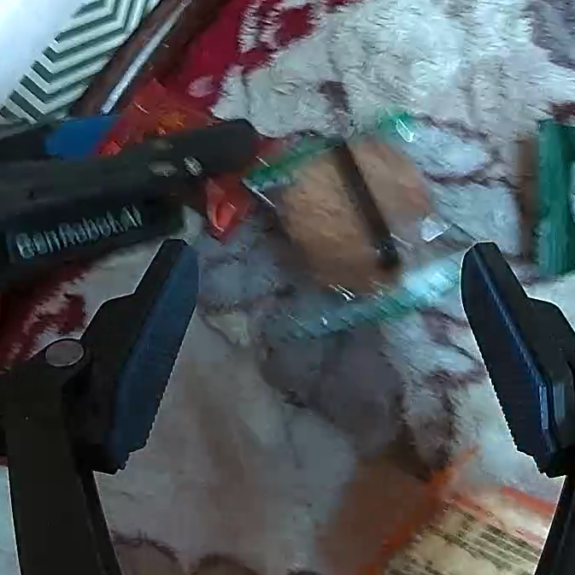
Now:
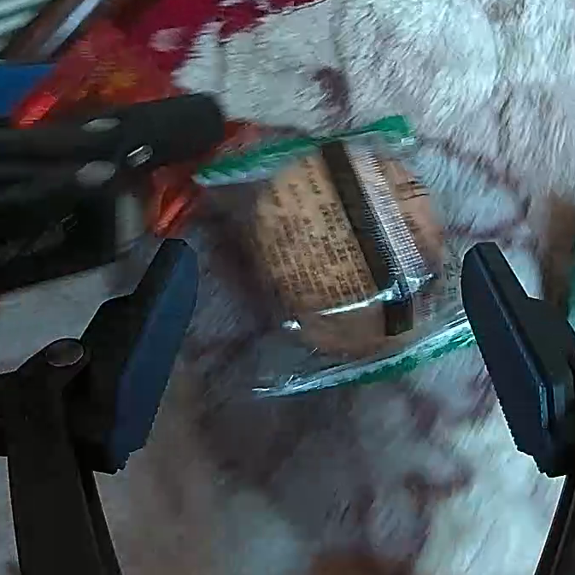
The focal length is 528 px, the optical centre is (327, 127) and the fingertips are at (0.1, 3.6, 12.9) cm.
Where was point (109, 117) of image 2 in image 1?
[163, 142]
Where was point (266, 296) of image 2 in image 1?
[299, 258]
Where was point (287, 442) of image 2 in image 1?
[329, 361]
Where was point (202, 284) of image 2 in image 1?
[248, 258]
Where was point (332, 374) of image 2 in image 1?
[358, 309]
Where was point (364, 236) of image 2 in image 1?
[368, 204]
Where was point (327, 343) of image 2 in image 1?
[351, 286]
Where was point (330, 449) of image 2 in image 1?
[365, 361]
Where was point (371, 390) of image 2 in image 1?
[391, 312]
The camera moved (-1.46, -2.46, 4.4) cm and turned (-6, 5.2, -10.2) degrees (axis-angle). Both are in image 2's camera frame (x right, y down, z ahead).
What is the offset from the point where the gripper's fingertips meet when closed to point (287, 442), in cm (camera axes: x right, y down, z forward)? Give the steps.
In image 1: (329, 361)
Lens distortion: too large to triangulate
Depth ≈ 11.6 cm
Right of the camera ≈ -1.0 cm
Down from the camera ≈ 7.9 cm
Offset = (right, down, depth) - fingertips = (-1.0, 7.9, 11.6) - (0.1, 3.6, 12.9) = (-1.1, 4.3, -1.3) cm
If I closed now, would that point be between the fingertips? no
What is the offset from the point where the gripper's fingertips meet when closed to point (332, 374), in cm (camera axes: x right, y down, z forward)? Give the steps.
In image 1: (358, 309)
Lens distortion: too large to triangulate
Depth ≈ 12.4 cm
Right of the camera ≈ 0.1 cm
Down from the camera ≈ 6.3 cm
Offset = (right, down, depth) - fingertips = (0.1, 6.3, 12.4) - (0.1, 3.6, 12.9) = (0.0, 2.7, -0.5) cm
If I closed now, would that point be between the fingertips? no
